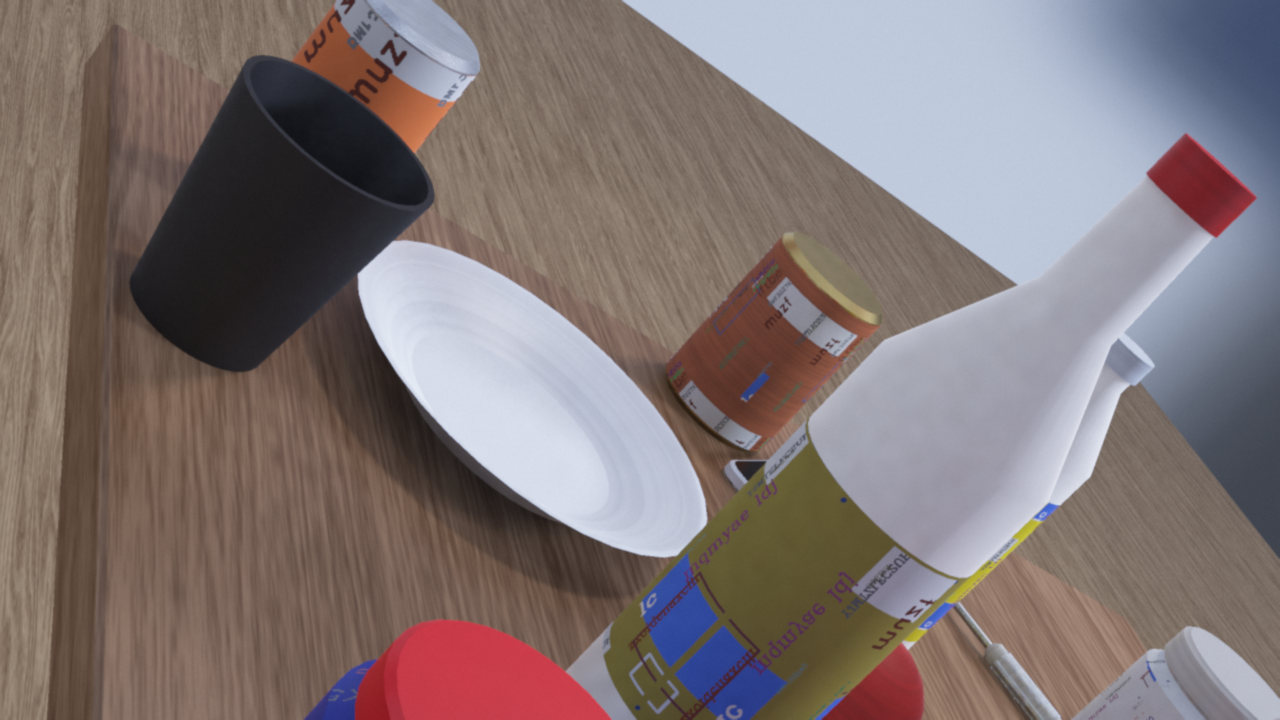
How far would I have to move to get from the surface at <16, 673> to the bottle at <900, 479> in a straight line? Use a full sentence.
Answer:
The surface at <16, 673> and the bottle at <900, 479> are 114.0 centimetres apart.
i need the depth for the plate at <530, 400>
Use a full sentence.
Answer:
The camera sees the plate at <530, 400> at a depth of 82.9 centimetres.
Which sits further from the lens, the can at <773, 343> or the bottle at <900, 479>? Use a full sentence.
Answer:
Of the bottle at <900, 479> and the can at <773, 343>, the one with the larger depth is the can.
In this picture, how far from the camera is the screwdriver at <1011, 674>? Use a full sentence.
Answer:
The screwdriver at <1011, 674> has a depth from the camera of 98.3 centimetres.
